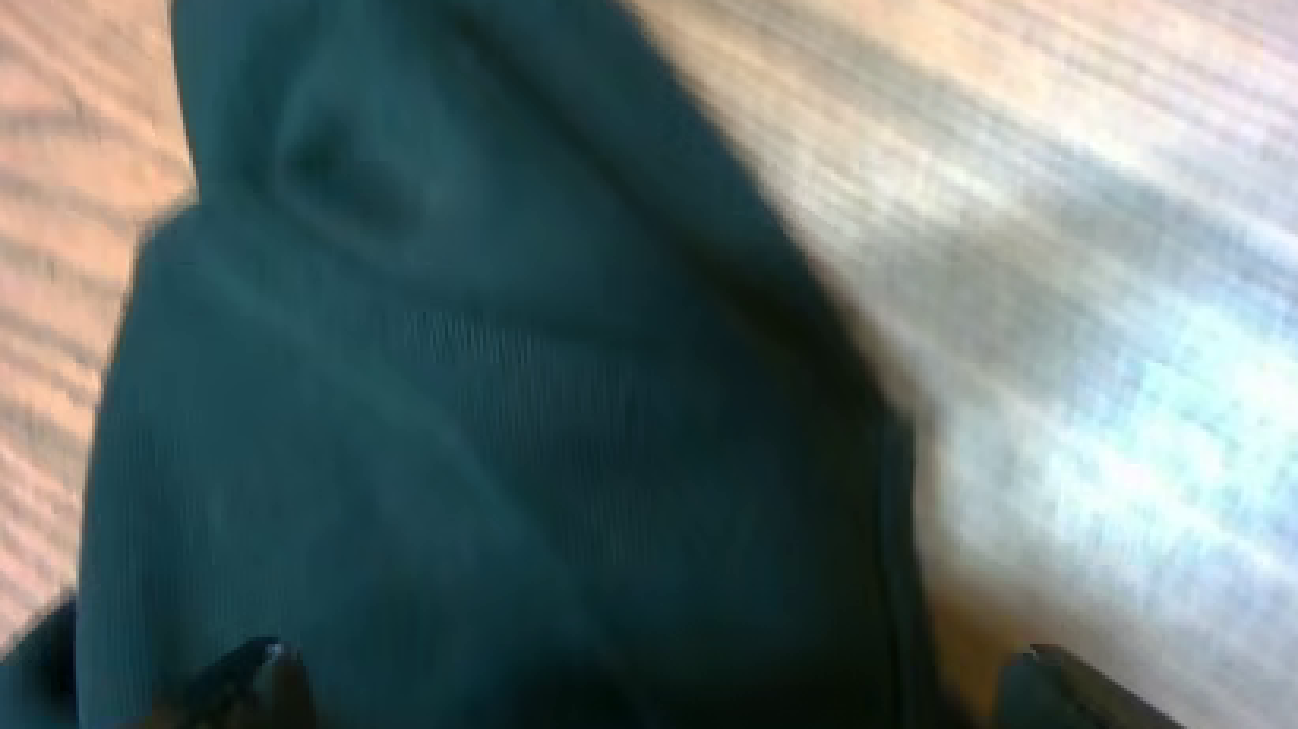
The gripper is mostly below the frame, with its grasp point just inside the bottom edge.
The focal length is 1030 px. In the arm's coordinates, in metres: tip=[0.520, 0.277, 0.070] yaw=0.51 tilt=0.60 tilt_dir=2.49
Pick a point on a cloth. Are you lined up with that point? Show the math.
Cloth: pixel (500, 462)
Going straight down, the gripper lands at: (732, 618)
Error right in the image ≈ -0.030 m
Error up in the image ≈ 0.020 m
Image right, in the arm's axes = (cos(yaw), sin(yaw)) = (cos(0.51), sin(0.51)) = (0.873, 0.488)
Image up, in the arm's axes = (-sin(yaw), cos(yaw)) = (-0.488, 0.873)
Move = error right × image right + error up × image up = -0.030 × (0.873, 0.488) + 0.020 × (-0.488, 0.873) = (-0.036, 0.003) m
Target = tip + move = (0.520, 0.277) + (-0.036, 0.003) = (0.484, 0.280) m
Distance to move = √((-0.036)² + 0.003²) = 0.036 m
Lined up (within 0.02 m)? 0.036 ≥ 0.02, so no
